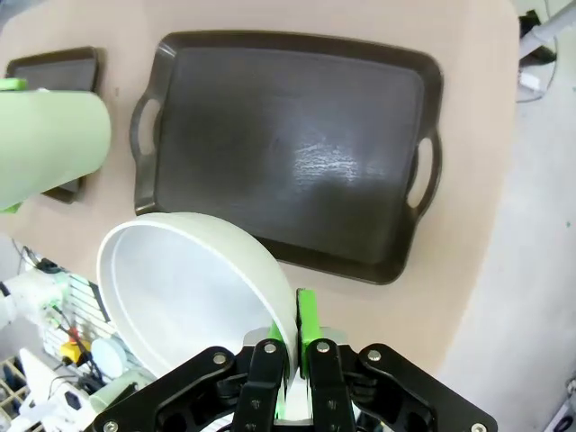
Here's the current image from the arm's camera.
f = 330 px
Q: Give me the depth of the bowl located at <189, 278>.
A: around 6.4 in
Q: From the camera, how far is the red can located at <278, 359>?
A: no red can in view
